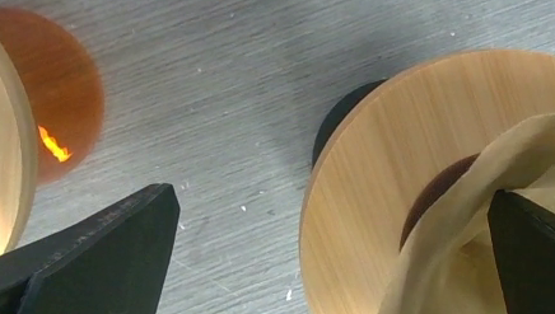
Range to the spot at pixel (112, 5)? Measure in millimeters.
283 millimeters

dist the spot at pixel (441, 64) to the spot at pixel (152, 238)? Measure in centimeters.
9.0 centimeters

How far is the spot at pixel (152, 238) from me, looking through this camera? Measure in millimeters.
136 millimeters

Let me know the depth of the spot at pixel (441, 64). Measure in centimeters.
15.1 centimeters

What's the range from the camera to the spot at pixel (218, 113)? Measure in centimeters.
29.6 centimeters

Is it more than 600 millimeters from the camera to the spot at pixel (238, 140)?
Nope

